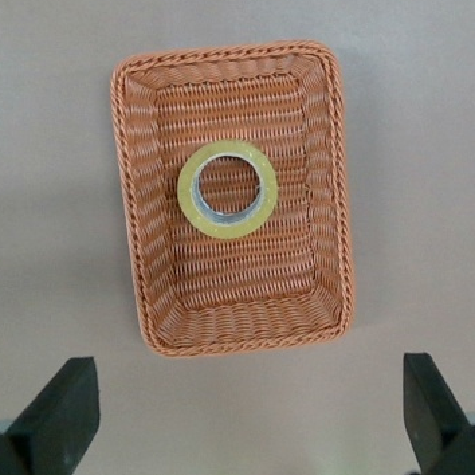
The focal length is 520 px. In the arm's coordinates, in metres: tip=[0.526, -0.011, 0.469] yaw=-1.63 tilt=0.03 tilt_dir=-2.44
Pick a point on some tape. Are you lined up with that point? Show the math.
Tape: pixel (215, 223)
Where the gripper would land: (264, 177)
Gap right in the image ~ -0.056 m
Gap up in the image ~ -0.050 m
Image right, in the arm's axes = (cos(yaw), sin(yaw)) = (cos(-1.63), sin(-1.63)) = (-0.059, -0.998)
Image up, in the arm's axes = (-sin(yaw), cos(yaw)) = (0.998, -0.059)
Move = gap right * image right + gap up * image up = -0.056 * (-0.059, -0.998) + (-0.050) * (0.998, -0.059) = (-0.047, 0.059) m
Goal = tip + move = (0.526, -0.011) + (-0.047, 0.059) = (0.479, 0.048) m
Distance to move = sqrt((-0.047)**2 + 0.059**2) = 0.075 m
Lined up (within 0.02 m)? 0.075 >= 0.02, so no
